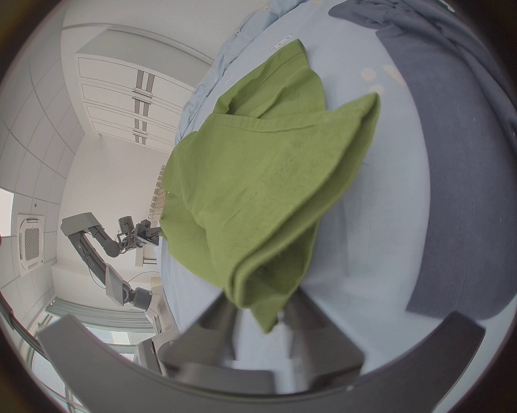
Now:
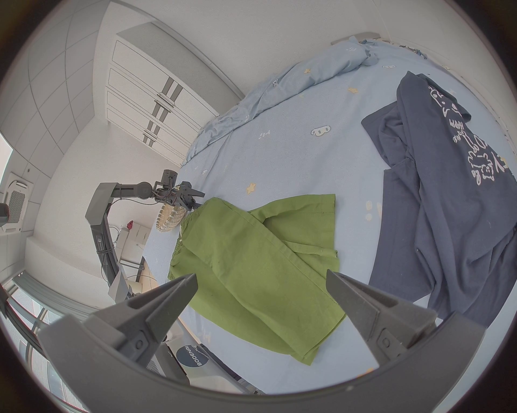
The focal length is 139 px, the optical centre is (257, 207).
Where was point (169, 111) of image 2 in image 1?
[149, 103]
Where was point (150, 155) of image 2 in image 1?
[146, 152]
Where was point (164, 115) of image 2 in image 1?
[146, 109]
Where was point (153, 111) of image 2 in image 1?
[135, 108]
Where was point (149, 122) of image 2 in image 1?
[134, 120]
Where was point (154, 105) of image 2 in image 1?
[133, 103]
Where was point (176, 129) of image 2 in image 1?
[162, 119]
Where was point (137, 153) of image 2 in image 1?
[133, 155]
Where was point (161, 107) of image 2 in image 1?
[140, 102]
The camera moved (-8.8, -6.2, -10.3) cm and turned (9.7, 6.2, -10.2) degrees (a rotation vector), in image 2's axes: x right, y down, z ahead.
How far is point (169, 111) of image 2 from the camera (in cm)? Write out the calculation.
Same point in image 1: (149, 103)
Lens distortion: too large to triangulate
Depth ≈ 123.4 cm
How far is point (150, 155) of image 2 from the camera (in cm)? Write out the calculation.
Same point in image 1: (146, 152)
Lens distortion: too large to triangulate
Depth ≈ 208.9 cm
